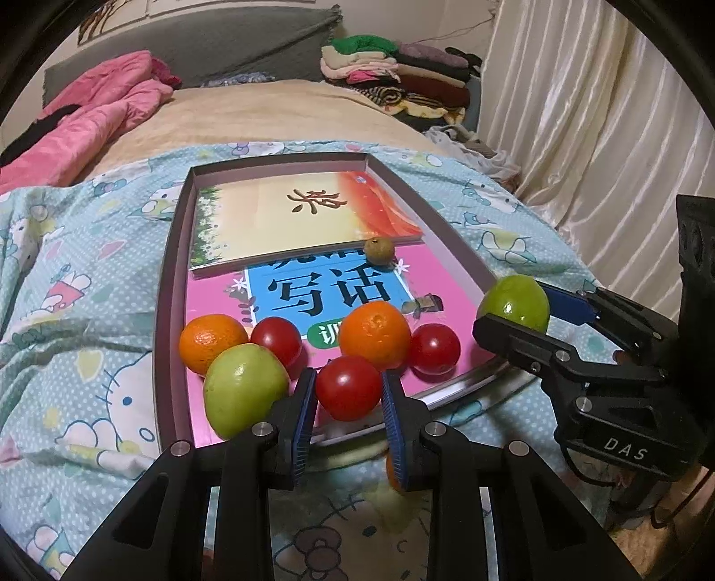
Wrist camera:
Assuming the lens faces north, is the small brown fruit at x=379, y=250 east or west of the green fruit at x=244, y=389?
Answer: east
As a diptych made by cutting this image in two, which panel omits the green fruit at x=244, y=389, right or left?
Answer: right
Using a camera frame where z increases straight out from the lens, is the z value of the small brown fruit at x=379, y=250 smaller than that of the red tomato at x=349, y=388?
Answer: no
If this were one lens of a stereo pair, which would show the smaller disparity between left and right images: the small brown fruit at x=379, y=250 or the red tomato at x=349, y=388?
Answer: the small brown fruit
Taking the top-left corner as the origin, which would have the maximum y pixel coordinate, the small brown fruit at x=379, y=250 or the red tomato at x=349, y=388?
Answer: the red tomato
